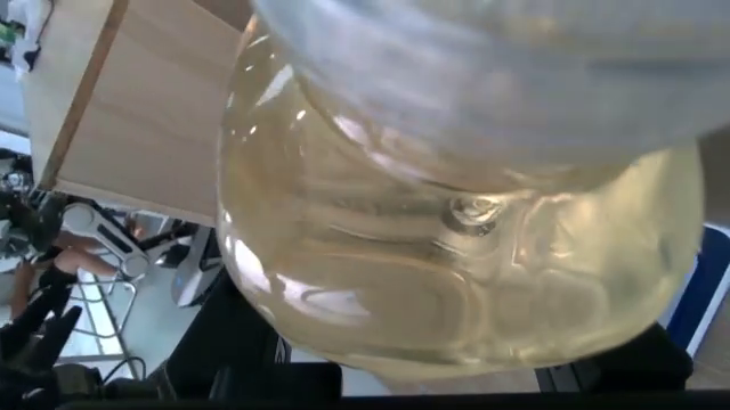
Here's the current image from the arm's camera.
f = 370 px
Q1. What is the depth value of point [195, 248] (meters)?
A1. 1.82 meters.

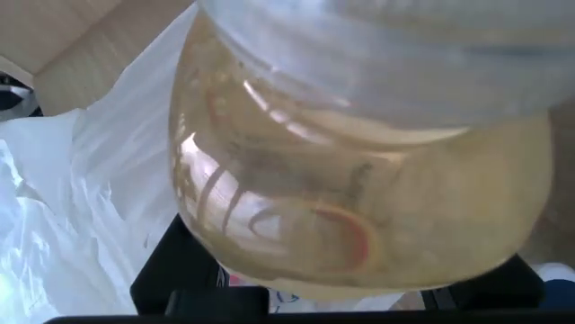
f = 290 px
Q2. What is the depth value of point [92, 122] (meters)?
A2. 0.22 meters.

